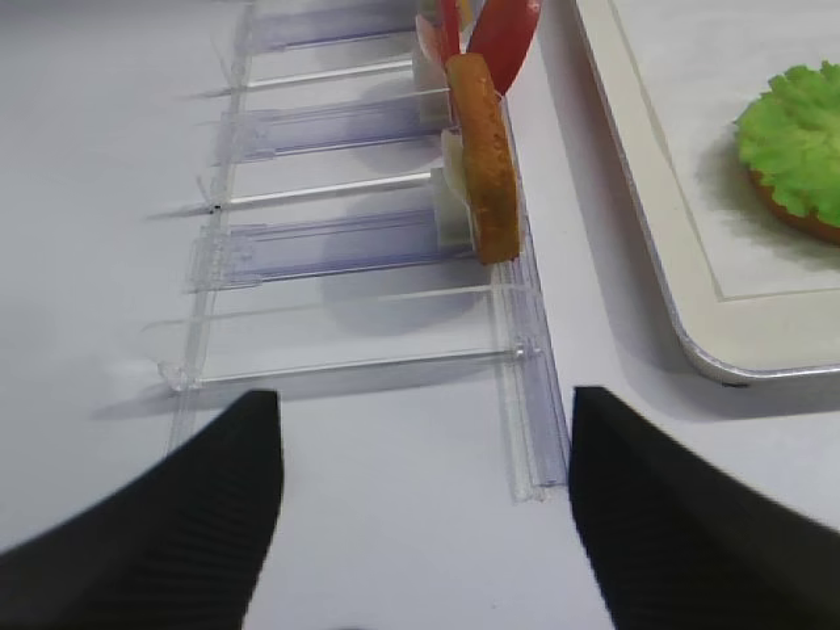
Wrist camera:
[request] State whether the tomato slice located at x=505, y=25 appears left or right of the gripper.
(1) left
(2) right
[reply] 2
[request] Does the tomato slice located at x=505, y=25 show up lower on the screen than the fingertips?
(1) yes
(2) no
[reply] 2
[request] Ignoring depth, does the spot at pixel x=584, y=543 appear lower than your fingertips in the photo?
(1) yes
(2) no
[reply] 1
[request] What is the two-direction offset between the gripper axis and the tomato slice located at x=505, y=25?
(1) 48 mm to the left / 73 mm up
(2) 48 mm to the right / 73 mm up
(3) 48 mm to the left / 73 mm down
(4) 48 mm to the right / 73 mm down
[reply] 2
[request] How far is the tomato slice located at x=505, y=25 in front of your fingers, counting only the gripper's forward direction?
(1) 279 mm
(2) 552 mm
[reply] 1
